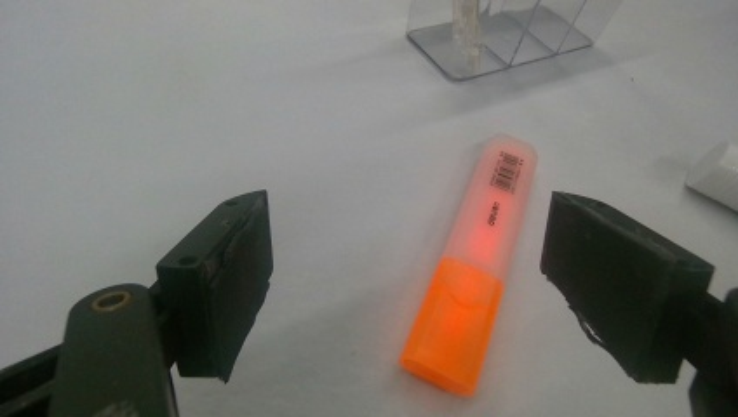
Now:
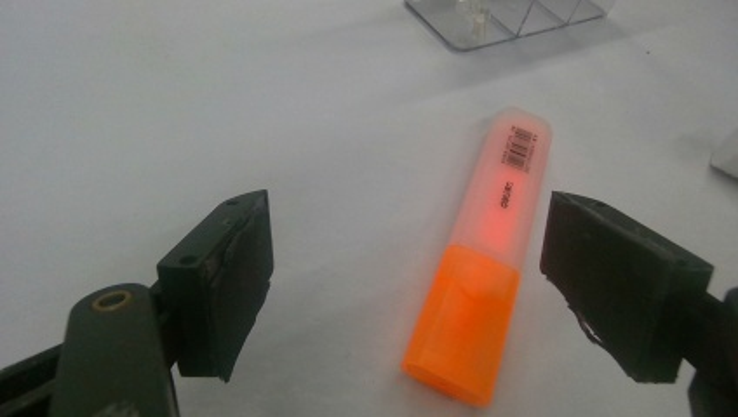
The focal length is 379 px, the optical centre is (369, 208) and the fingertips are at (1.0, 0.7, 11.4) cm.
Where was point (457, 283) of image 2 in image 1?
[448, 291]
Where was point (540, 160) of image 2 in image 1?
[525, 182]
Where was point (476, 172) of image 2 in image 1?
[467, 193]
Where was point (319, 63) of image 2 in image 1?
[327, 93]
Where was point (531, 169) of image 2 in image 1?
[517, 190]
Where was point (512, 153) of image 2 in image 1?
[500, 176]
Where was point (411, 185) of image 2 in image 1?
[410, 203]
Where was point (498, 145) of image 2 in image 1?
[488, 168]
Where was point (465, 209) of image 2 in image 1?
[457, 226]
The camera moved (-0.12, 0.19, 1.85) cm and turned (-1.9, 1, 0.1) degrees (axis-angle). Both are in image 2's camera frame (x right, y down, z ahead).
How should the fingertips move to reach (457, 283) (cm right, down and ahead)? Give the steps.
Match in image 1: (448, 291)
Lens distortion: small
With the camera's turn undone = (448, 291) rotated by (1.9, -1, -0.1) degrees = (441, 278)
Shift in x = 441 - 457 = -16 px
Pixels from centre = 441 - 369 = 72 px
Depth = (focal length * move right - pixels from centre * move ahead) / shift = (379 * (-0.12) - 72 * 1.85) / (-16) = (-45.48 - 133.2) / (-16) = -178.68 / (-16) = 11.2 cm
Right of the camera = (x - centre x) * depth / focal length = (457 - 369) * 11.2 / 379 = 2.6 cm
Down from the camera = (y - centre y) * depth / focal length = (283 - 208) * 11.2 / 379 = 2.2 cm
From the fingertips = (right, down, depth) - fingertips = (2.6, 2.2, 11.2) - (1.0, 0.7, 11.4) = (1.6, 1.5, -0.2) cm
Between the fingers? maybe
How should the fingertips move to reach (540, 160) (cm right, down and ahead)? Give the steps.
Match in image 1: (525, 182)
Lens distortion: small
With the camera's turn undone = (525, 182) rotated by (1.9, -1, -0.1) degrees = (518, 169)
Shift in x = 518 - 540 = -22 px
Pixels from centre = 518 - 369 = 149 px
Depth = (focal length * move right - pixels from centre * move ahead) / shift = (379 * (-0.12) - 149 * 1.85) / (-22) = (-45.48 - 275.65) / (-22) = -321.13 / (-22) = 14.6 cm
Right of the camera = (x - centre x) * depth / focal length = (540 - 369) * 14.6 / 379 = 6.6 cm
Down from the camera = (y - centre y) * depth / focal length = (160 - 208) * 14.6 / 379 = -1.8 cm
From the fingertips = (right, down, depth) - fingertips = (6.6, -1.8, 14.6) - (1.0, 0.7, 11.4) = (5.6, -2.5, 3.2) cm
Between the fingers? no
